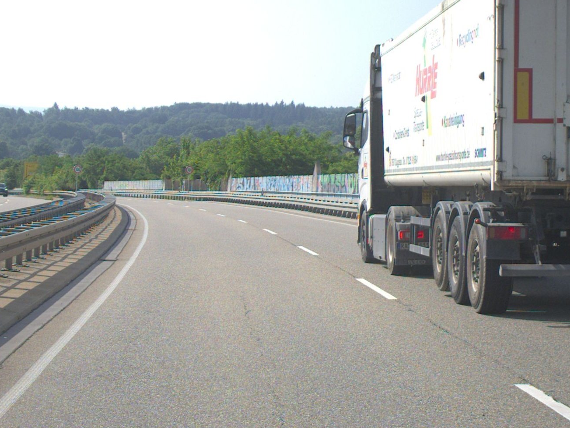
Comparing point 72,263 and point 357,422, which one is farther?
point 72,263

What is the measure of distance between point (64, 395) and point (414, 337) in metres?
4.88

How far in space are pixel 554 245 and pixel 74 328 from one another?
16.0 ft

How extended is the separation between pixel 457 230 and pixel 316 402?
9.39 m

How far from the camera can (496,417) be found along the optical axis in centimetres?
966

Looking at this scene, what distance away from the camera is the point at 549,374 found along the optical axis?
38.9ft

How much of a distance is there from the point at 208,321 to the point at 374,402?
19.1 feet

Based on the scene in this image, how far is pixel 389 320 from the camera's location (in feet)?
53.0

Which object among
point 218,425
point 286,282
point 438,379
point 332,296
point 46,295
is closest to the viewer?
point 218,425

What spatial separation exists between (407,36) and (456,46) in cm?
465

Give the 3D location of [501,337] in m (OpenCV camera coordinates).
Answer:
(2.09, 1.19, 14.57)

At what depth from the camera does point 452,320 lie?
53.2ft

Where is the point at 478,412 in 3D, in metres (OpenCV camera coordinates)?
(1.27, 1.30, 9.92)

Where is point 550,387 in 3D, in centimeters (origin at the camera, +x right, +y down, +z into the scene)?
(196, 127, 1113)

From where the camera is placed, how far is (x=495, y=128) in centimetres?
1629

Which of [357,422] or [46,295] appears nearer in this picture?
[357,422]

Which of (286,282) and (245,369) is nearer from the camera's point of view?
(245,369)

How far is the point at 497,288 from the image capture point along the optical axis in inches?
620

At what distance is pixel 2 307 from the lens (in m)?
16.1

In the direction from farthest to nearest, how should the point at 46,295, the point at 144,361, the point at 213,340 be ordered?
1. the point at 46,295
2. the point at 213,340
3. the point at 144,361

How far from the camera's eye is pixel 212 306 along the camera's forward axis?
17797mm

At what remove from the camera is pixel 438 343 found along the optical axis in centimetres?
1403

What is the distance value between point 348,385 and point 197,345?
2823 millimetres
